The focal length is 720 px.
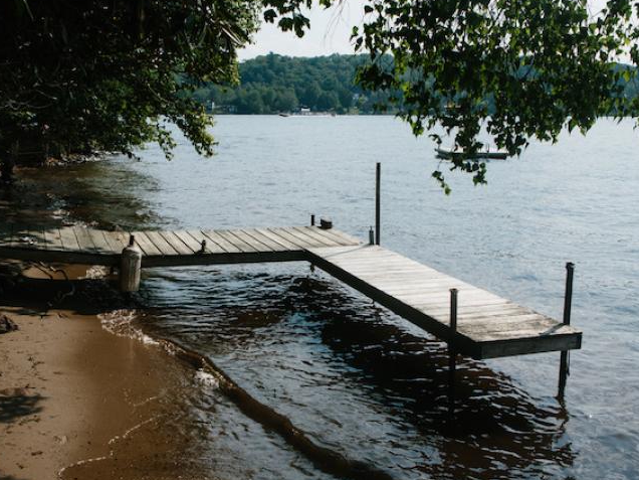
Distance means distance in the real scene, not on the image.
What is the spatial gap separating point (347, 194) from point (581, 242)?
599 inches

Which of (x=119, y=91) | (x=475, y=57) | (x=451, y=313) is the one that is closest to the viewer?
(x=475, y=57)

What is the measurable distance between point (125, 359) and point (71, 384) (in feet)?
4.66

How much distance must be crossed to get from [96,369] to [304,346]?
3.70 meters

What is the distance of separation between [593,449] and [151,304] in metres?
8.32

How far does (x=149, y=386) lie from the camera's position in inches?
368

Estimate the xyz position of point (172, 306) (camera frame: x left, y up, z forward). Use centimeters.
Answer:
(287, -129, 1393)

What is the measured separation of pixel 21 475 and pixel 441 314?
19.8ft

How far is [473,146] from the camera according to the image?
700cm

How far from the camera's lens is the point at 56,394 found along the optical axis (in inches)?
335

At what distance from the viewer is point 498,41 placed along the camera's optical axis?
6.58 meters

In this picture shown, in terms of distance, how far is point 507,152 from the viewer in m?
6.67

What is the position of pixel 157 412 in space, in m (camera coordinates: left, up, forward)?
(1.95, -2.07, 8.60)

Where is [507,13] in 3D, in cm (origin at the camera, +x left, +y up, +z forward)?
(-171, 206, 661)

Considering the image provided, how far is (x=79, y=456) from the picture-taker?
714cm

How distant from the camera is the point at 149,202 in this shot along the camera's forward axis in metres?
31.0

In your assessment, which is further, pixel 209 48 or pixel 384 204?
pixel 384 204

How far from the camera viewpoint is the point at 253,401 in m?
9.48

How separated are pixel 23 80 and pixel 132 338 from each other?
4.34m

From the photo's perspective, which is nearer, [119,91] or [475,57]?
[475,57]

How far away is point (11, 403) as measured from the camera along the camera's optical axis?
26.2 feet

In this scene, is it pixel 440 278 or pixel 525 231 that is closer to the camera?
pixel 440 278

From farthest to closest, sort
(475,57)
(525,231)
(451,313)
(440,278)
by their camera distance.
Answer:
(525,231) → (440,278) → (451,313) → (475,57)
